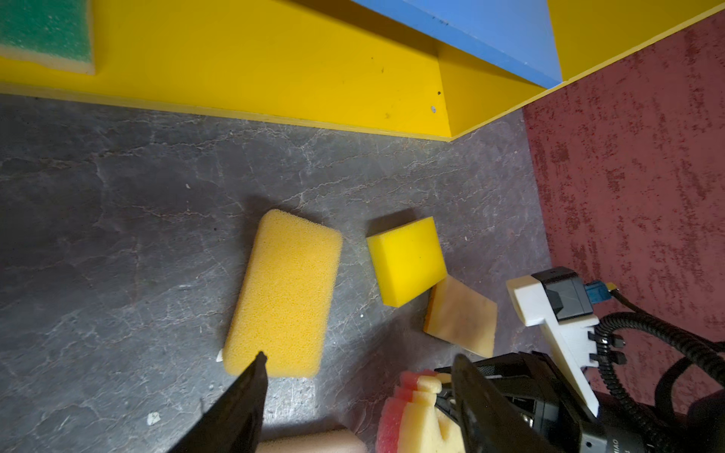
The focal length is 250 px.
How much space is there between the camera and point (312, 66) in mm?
250

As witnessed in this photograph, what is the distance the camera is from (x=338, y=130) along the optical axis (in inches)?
10.75

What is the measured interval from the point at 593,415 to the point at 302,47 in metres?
0.357

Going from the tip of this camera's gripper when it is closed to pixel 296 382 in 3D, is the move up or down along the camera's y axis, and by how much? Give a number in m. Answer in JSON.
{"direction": "down", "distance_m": 0.075}

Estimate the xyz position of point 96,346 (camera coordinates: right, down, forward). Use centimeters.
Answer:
(-16.1, 6.9, 15.6)

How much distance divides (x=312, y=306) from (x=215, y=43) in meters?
0.211

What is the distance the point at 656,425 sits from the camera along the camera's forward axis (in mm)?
171

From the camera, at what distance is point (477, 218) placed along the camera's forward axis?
39.7 centimetres

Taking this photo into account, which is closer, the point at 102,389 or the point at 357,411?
the point at 102,389

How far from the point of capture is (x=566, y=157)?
535 mm

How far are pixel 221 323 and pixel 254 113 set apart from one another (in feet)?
0.523

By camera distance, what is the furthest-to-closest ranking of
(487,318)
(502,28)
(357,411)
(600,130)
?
1. (600,130)
2. (487,318)
3. (357,411)
4. (502,28)

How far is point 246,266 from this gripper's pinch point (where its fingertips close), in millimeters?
147

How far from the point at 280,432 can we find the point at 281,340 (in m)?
0.078

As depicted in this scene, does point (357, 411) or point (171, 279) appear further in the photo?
point (357, 411)

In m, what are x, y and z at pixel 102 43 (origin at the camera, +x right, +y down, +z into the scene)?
(-0.166, -0.110, 0.165)

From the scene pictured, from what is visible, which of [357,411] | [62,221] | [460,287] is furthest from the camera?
[460,287]

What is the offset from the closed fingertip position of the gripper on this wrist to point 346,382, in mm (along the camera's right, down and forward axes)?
(-12, 89, 149)

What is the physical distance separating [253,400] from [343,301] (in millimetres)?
172

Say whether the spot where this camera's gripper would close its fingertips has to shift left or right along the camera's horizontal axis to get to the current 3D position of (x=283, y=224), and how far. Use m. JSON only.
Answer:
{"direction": "left", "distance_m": 0.059}

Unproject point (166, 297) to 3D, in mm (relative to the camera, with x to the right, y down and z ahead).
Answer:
(-134, 47, 177)

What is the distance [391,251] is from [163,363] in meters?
0.196

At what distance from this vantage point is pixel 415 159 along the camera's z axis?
0.336m

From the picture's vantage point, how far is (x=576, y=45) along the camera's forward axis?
9.68 inches

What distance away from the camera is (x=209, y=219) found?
19.7 centimetres

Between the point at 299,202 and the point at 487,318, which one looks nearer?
the point at 299,202

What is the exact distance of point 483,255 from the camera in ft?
1.289
